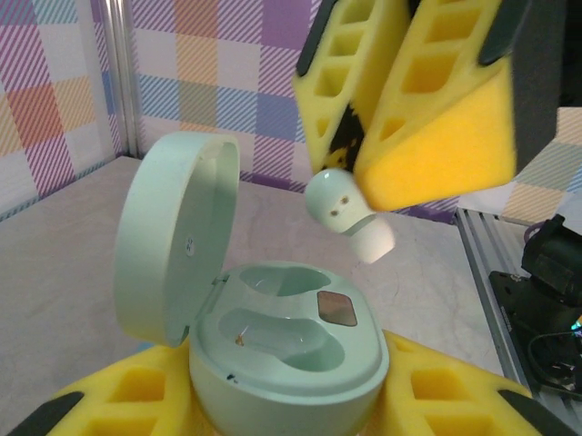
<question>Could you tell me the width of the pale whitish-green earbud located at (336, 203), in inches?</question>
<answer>Probably around 0.4 inches.</answer>
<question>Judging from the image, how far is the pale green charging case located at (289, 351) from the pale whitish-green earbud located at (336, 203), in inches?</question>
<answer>About 1.3 inches apart.</answer>
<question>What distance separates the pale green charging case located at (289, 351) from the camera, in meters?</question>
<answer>I'd estimate 0.069 meters.</answer>
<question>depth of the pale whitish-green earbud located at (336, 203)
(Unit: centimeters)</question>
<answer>Maybe 8.2 centimeters.</answer>
